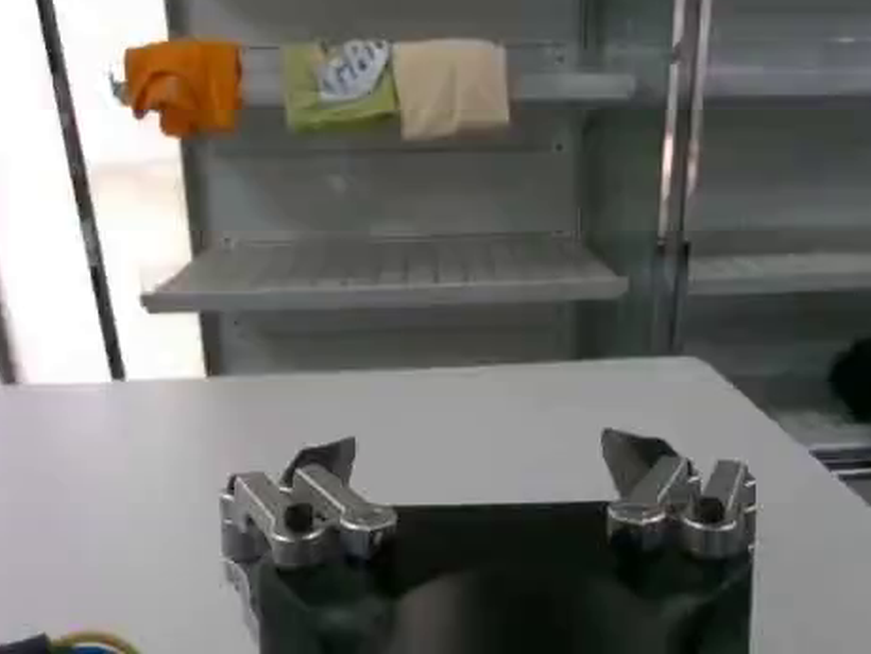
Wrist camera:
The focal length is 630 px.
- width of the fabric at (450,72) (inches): 7.3
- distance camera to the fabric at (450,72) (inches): 41.7
